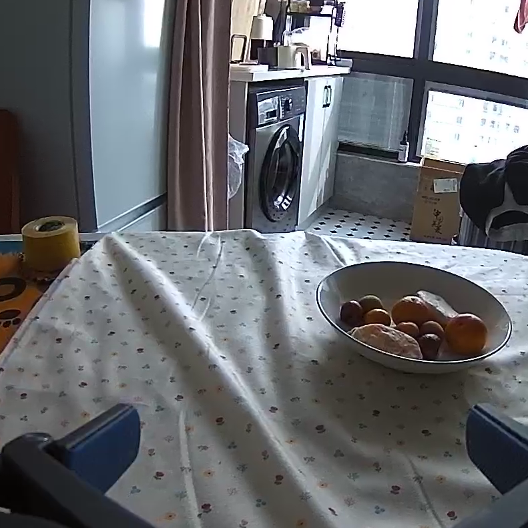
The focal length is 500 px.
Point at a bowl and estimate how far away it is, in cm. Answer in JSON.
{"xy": [390, 280], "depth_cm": 57.9}
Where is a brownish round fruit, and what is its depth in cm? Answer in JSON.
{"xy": [464, 334], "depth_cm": 47.0}
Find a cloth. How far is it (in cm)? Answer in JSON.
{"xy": [271, 433], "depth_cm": 36.7}
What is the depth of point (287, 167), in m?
2.228
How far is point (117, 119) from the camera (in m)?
1.100
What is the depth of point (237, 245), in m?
0.702
